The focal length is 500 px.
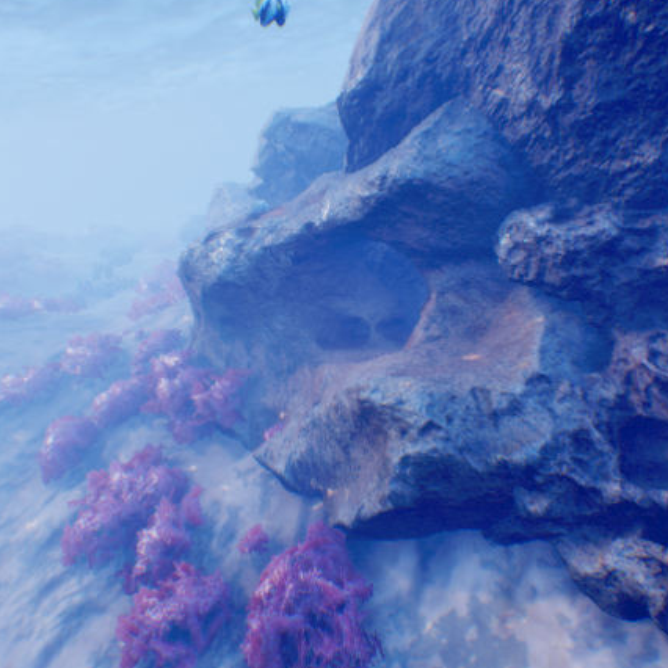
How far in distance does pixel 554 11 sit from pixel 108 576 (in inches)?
370

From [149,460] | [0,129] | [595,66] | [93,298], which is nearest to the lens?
[595,66]

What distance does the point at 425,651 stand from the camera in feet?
18.3

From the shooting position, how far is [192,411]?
9.65 m

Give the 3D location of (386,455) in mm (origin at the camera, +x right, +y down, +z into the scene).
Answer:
(580, 1345, 5978)

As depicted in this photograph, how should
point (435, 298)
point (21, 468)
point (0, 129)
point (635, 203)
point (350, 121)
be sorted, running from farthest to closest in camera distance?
point (0, 129) > point (21, 468) > point (350, 121) > point (435, 298) > point (635, 203)

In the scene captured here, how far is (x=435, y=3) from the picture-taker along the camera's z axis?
6701mm

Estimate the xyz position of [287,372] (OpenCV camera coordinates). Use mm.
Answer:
(-883, 653, 9391)

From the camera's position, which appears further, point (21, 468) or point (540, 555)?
point (21, 468)

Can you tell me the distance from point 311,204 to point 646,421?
5.82 m

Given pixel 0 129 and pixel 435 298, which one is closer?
pixel 435 298

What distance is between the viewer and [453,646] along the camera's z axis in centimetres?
551

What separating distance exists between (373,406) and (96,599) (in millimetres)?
4861

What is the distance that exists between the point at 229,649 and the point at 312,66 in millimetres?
51661

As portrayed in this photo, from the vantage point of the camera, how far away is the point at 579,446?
5.34 metres

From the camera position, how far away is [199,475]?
8.75 meters

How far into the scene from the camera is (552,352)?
5864 millimetres

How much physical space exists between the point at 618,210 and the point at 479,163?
1.74 metres

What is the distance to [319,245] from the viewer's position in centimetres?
869

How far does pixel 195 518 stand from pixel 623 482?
562cm

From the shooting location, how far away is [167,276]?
20.1 metres

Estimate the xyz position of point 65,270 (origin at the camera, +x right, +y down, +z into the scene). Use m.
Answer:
(-14.41, -3.49, 25.89)

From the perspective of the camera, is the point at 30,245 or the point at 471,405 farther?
the point at 30,245
